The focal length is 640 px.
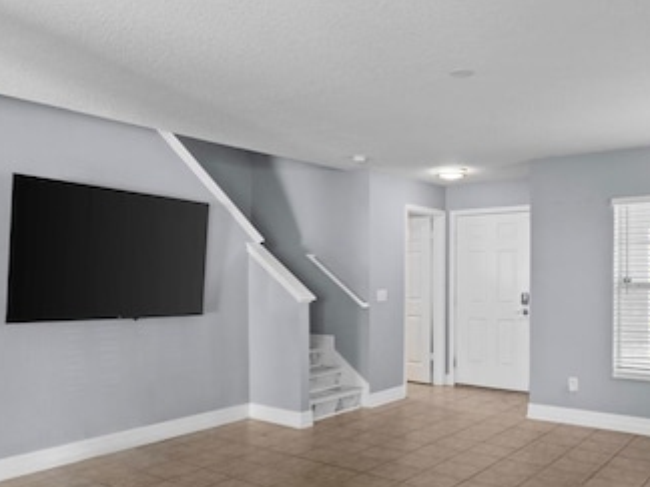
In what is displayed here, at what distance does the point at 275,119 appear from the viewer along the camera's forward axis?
458cm

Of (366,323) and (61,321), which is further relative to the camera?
(366,323)

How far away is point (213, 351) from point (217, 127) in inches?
80.1

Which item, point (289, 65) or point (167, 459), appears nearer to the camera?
point (289, 65)

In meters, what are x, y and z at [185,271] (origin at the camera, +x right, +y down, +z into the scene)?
(-1.16, 0.24, 5.37)

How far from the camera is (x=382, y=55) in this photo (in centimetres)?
329

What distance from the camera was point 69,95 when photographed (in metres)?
4.02

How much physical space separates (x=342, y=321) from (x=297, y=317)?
3.48 ft

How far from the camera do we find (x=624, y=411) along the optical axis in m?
5.46

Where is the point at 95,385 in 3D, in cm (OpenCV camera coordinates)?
(-172, 107, 476)

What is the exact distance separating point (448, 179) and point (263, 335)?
2784 mm

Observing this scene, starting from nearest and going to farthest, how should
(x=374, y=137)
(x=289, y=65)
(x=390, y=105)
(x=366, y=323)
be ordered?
(x=289, y=65)
(x=390, y=105)
(x=374, y=137)
(x=366, y=323)

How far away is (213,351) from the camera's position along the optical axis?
5.71 metres

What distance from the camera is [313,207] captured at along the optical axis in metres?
6.84

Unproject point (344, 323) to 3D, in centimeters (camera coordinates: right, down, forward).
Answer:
(20, 85, 672)

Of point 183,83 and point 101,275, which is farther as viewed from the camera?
point 101,275

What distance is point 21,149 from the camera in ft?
14.5

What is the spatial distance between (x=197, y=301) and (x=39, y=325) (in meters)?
1.36

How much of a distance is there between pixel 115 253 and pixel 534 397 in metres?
3.97

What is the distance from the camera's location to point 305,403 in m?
5.73

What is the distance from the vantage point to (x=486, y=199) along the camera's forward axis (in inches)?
300

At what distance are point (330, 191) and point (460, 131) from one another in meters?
2.16

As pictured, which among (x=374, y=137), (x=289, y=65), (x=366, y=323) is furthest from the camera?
(x=366, y=323)
